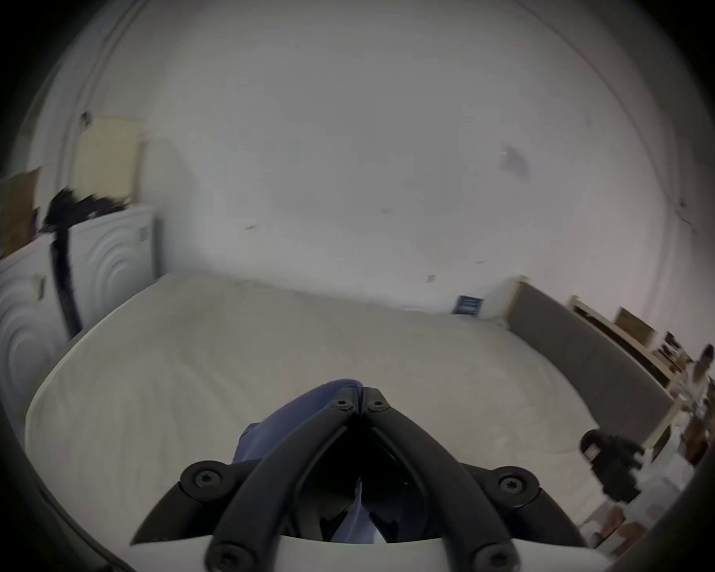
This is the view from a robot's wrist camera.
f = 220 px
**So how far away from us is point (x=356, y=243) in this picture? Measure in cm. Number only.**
108.2

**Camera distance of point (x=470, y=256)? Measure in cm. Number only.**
113.7

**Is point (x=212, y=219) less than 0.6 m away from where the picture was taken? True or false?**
False

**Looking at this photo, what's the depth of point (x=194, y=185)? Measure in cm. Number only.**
90.9

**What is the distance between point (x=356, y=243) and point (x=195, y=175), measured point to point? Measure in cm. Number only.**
96.9

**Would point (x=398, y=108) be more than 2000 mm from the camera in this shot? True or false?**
False

